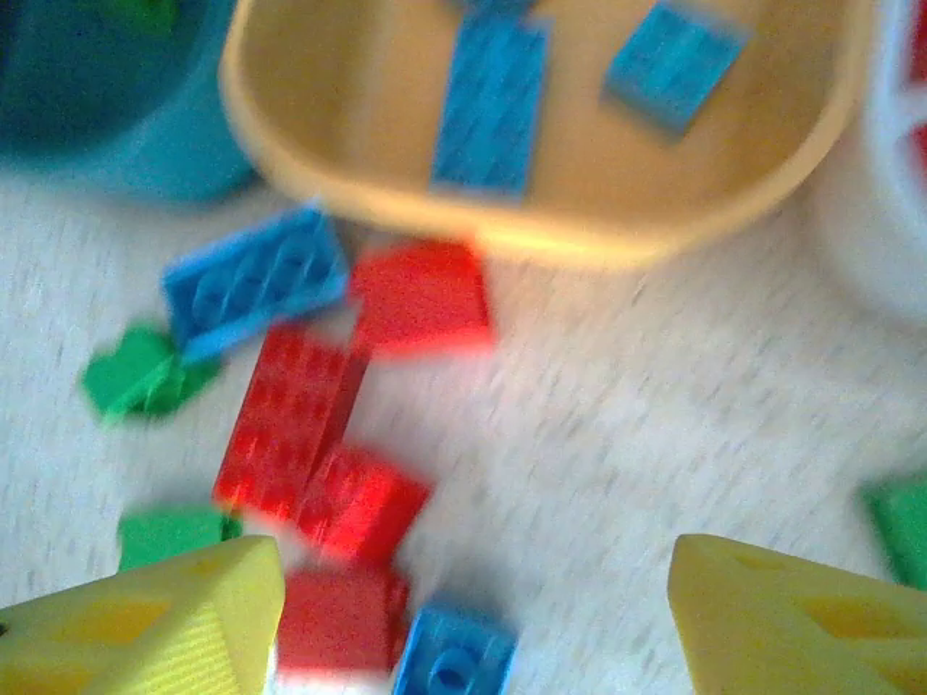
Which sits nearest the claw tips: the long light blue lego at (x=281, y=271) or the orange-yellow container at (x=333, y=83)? the long light blue lego
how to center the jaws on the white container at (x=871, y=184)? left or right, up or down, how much right: 9.2 centimetres, up: 5.0 centimetres
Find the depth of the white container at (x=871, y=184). 12.9 centimetres
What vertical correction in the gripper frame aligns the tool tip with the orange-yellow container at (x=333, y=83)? up: 7.0 centimetres
